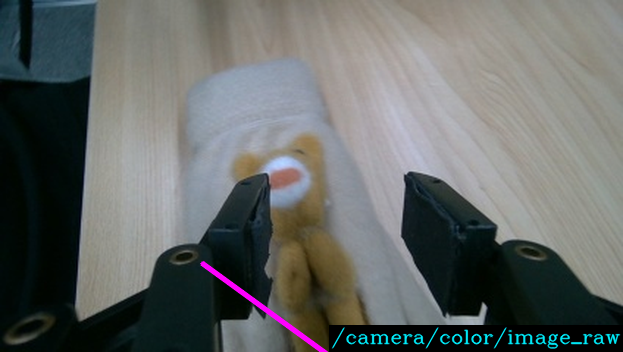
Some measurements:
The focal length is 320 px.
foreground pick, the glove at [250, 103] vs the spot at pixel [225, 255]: the spot at pixel [225, 255]
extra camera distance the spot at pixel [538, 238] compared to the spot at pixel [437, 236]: 103 mm
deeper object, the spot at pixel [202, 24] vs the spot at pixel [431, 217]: the spot at pixel [202, 24]
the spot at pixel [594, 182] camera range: 198 mm
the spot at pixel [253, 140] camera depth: 153 mm
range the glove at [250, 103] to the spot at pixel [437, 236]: 119 mm
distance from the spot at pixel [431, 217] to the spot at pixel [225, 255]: 52 mm
